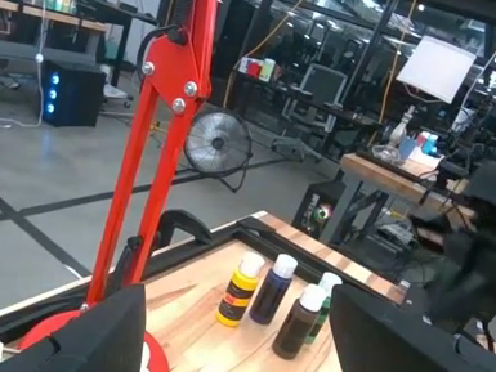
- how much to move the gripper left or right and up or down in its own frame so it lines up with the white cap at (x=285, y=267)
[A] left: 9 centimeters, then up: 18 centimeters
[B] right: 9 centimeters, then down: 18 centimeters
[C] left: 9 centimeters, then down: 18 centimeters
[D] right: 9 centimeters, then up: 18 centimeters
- [B] right: 9 centimeters, then down: 18 centimeters
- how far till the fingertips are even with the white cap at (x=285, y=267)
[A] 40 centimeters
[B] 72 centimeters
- [A] 40 centimeters
